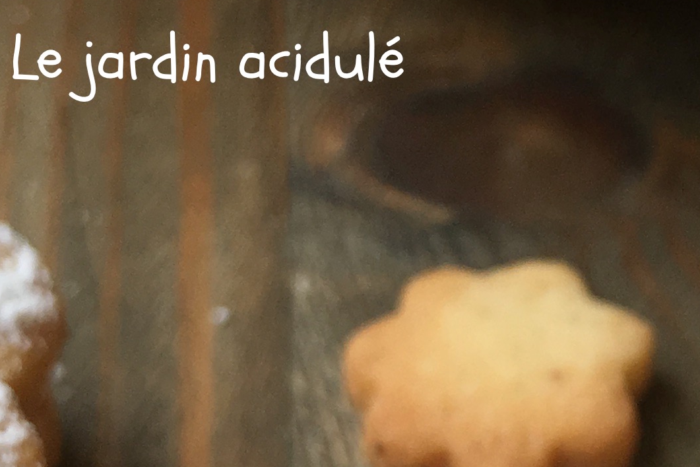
Prompt: Depth of the flower-shaped cookie at (501, 387) from the viewer?
Response: 25 centimetres

